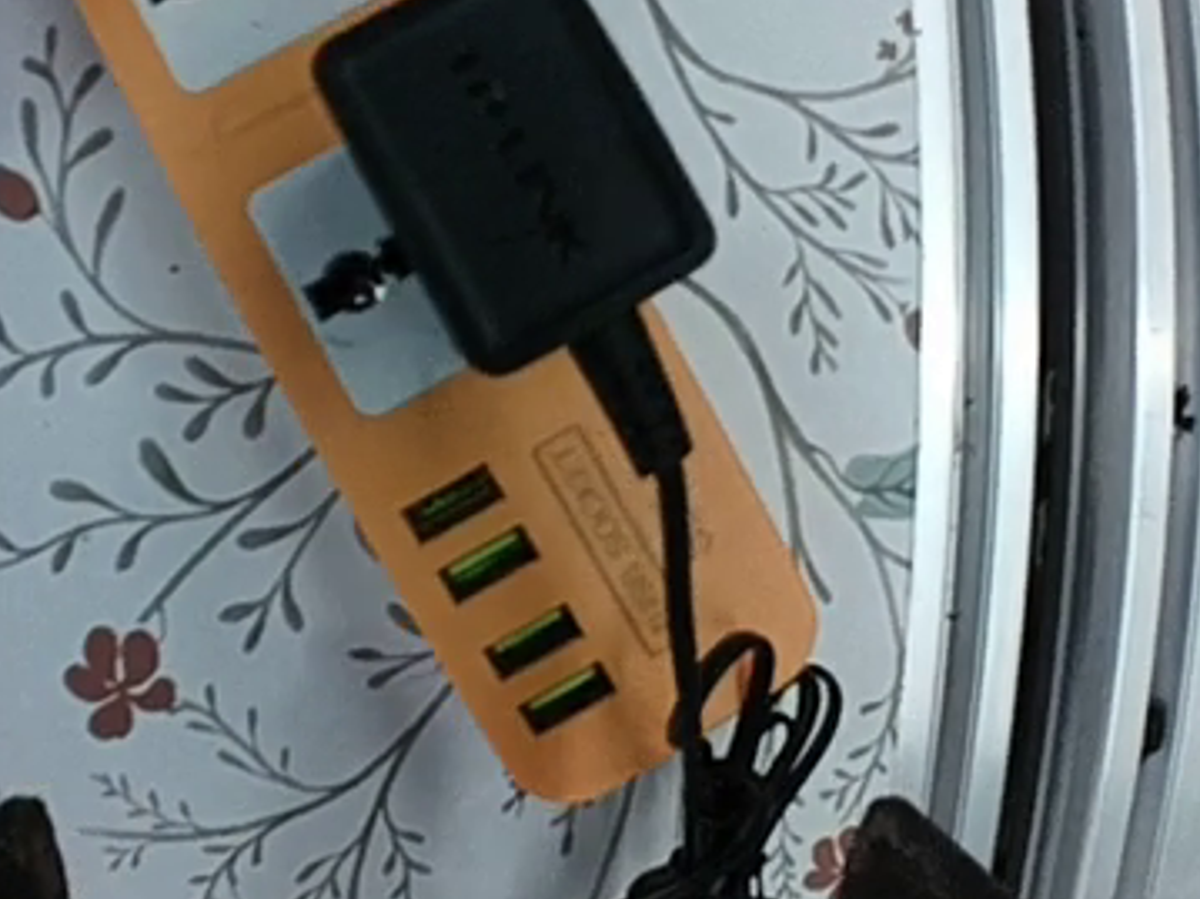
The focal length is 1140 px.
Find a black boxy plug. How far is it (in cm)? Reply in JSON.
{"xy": [509, 148], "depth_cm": 10.2}
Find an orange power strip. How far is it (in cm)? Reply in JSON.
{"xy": [503, 509], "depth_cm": 14.8}
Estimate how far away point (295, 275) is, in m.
0.148
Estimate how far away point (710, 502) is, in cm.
14.8
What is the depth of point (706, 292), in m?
0.181
